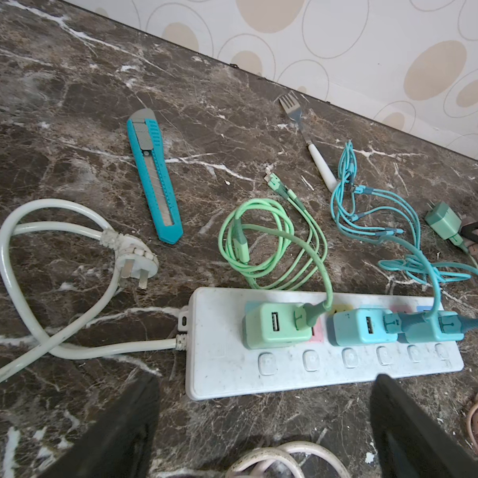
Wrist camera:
If this photo were flipped upside down, would the fork at pixel 302,128 appear above the white power strip at pixel 319,365? -> no
First claim: the fork at pixel 302,128 is nearer the camera than the white power strip at pixel 319,365. Second claim: the white power strip at pixel 319,365 is nearer the camera than the fork at pixel 302,128. Which is false, the second claim or the first claim? -> the first claim
